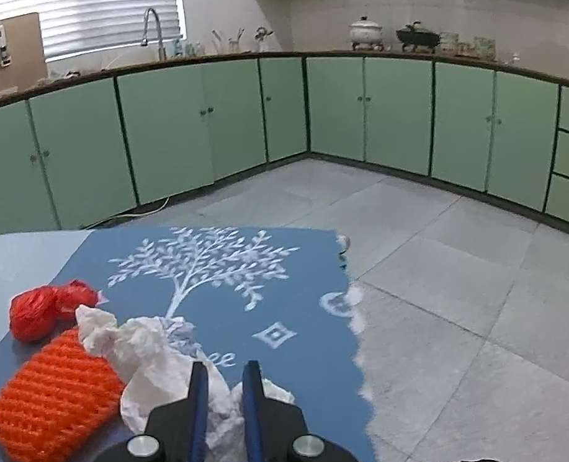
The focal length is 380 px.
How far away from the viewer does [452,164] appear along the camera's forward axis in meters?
1.993

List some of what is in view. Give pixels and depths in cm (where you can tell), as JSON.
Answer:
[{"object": "white paper", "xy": [160, 366], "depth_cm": 12.7}, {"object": "tree", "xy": [197, 266], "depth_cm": 39.3}, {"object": "orange foam net", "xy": [55, 402]}, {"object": "red bag", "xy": [44, 309], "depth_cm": 26.9}]

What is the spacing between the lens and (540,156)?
1.604 meters

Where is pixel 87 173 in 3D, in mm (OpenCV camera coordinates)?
(-895, -288, 1577)

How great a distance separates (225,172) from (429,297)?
141.3 centimetres

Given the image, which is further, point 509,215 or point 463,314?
point 509,215

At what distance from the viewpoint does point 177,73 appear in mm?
1773

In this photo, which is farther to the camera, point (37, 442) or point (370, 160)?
point (370, 160)

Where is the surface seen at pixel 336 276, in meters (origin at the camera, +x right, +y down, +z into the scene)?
(0.050, 0.043, 0.364)

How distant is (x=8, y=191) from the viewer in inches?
51.27

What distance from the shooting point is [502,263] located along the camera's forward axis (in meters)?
1.347

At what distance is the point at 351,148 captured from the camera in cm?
244.7

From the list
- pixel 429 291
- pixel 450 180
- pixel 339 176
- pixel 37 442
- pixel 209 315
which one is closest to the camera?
pixel 37 442

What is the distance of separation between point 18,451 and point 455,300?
1236 mm

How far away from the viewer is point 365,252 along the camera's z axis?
1.443 meters

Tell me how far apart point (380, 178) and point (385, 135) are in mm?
272

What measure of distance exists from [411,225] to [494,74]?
94.6cm

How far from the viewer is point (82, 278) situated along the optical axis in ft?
1.248
